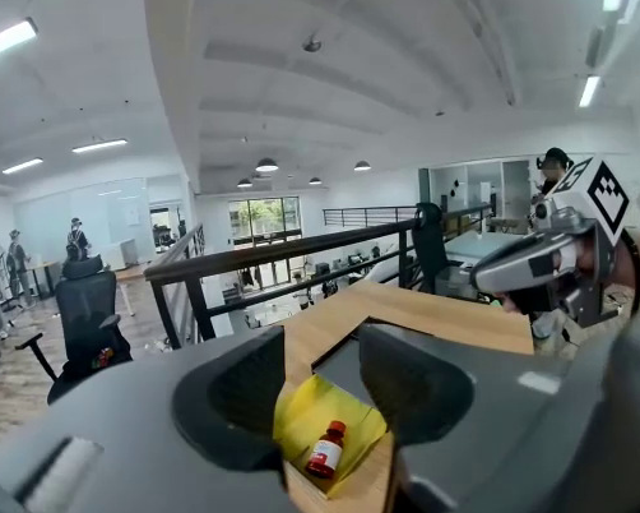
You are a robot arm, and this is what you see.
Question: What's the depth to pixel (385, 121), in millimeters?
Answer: Its depth is about 4834 mm.

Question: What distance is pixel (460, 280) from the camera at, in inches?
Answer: Roughly 43.5 in from the viewpoint.

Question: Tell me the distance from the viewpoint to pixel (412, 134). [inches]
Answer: 200.8 in, roughly.

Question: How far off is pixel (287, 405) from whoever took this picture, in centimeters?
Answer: Depth: 37.0 cm.

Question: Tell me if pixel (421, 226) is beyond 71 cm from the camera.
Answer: yes

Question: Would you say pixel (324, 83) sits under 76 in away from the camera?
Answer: no

